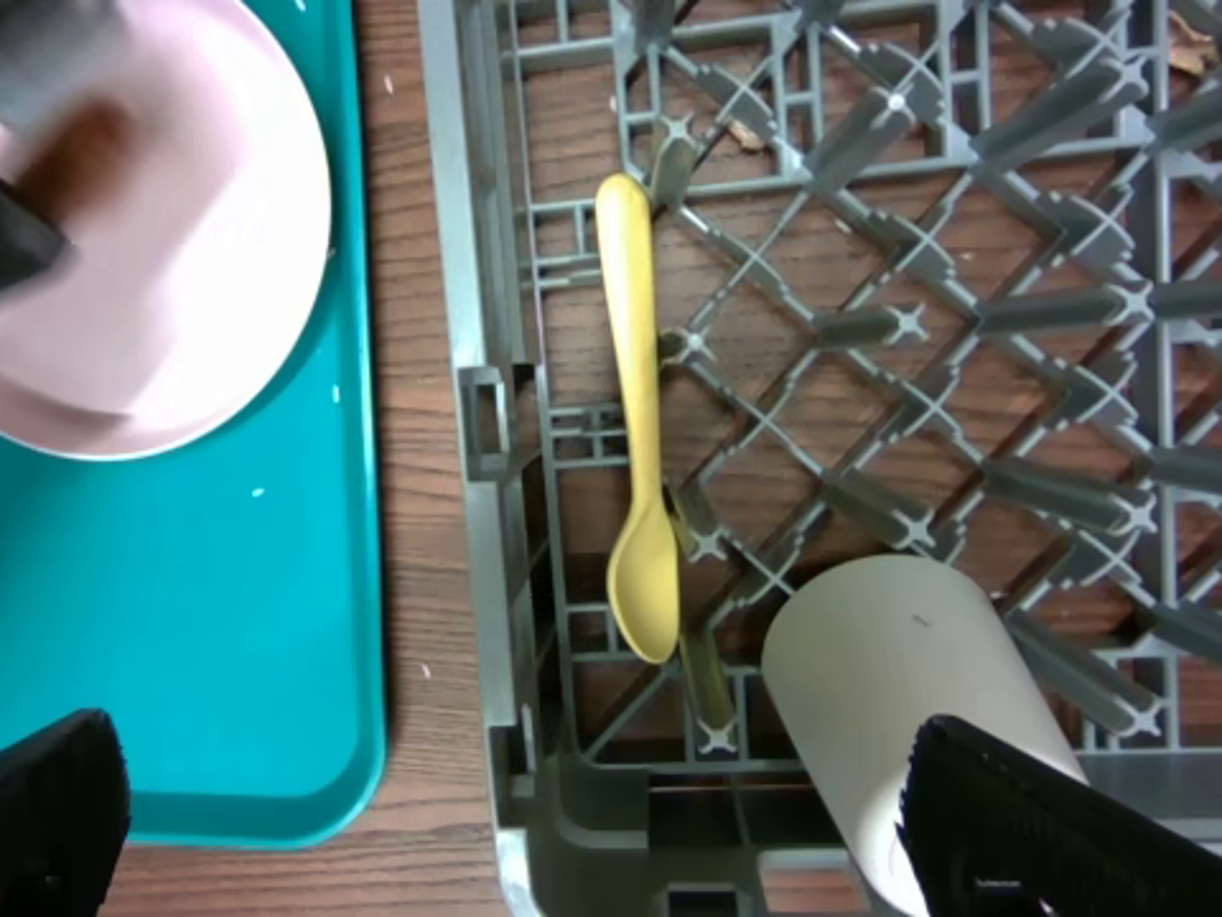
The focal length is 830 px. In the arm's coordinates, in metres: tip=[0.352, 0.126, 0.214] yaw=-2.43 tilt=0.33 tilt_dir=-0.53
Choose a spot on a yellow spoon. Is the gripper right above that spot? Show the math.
Yellow spoon: at (647, 546)
Spot straight below the gripper: (577, 483)
Gap right in the image ≈ 0.024 m
Gap up in the image ≈ -0.014 m
Image right, in the arm's axes = (cos(yaw), sin(yaw)) = (cos(-2.43), sin(-2.43)) = (-0.757, -0.653)
Image up, in the arm's axes = (-sin(yaw), cos(yaw)) = (0.653, -0.757)
Move = gap right * image right + gap up * image up = 0.024 * (-0.757, -0.653) + (-0.014) * (0.653, -0.757) = (-0.027, -0.005) m
New position = tip + move = (0.352, 0.126) + (-0.027, -0.005) = (0.325, 0.121) m
Distance to move = sqrt((-0.027)^2 + (-0.005)^2) = 0.027 m
Lined up (within 0.02 m)? 0.027 >= 0.02, so no
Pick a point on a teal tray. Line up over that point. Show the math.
Teal tray: at (166, 576)
Spot straight below the gripper: (577, 483)
Gap right in the image ≈ -0.167 m
Gap up in the image ≈ -0.044 m
Image right, in the arm's axes = (cos(yaw), sin(yaw)) = (cos(-2.43), sin(-2.43)) = (-0.757, -0.653)
Image up, in the arm's axes = (-sin(yaw), cos(yaw)) = (0.653, -0.757)
Move = gap right * image right + gap up * image up = -0.167 * (-0.757, -0.653) + (-0.044) * (0.653, -0.757) = (0.098, 0.142) m
New position = tip + move = (0.352, 0.126) + (0.098, 0.142) = (0.450, 0.268) m
Distance to move = sqrt(0.098^2 + 0.142^2) = 0.173 m
Lined up before the move (within 0.02 m)? 0.173 >= 0.02, so no
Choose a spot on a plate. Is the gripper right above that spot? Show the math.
Plate: at (120, 355)
Spot straight below the gripper: (577, 483)
Gap right in the image ≈ -0.181 m
Gap up in the image ≈ 0.046 m
Image right, in the arm's axes = (cos(yaw), sin(yaw)) = (cos(-2.43), sin(-2.43)) = (-0.757, -0.653)
Image up, in the arm's axes = (-sin(yaw), cos(yaw)) = (0.653, -0.757)
Move = gap right * image right + gap up * image up = -0.181 * (-0.757, -0.653) + 0.046 * (0.653, -0.757) = (0.167, 0.083) m
New position = tip + move = (0.352, 0.126) + (0.167, 0.083) = (0.519, 0.209) m
Distance to move = sqrt(0.167^2 + 0.083^2) = 0.186 m
Lined up (within 0.02 m)? 0.186 >= 0.02, so no
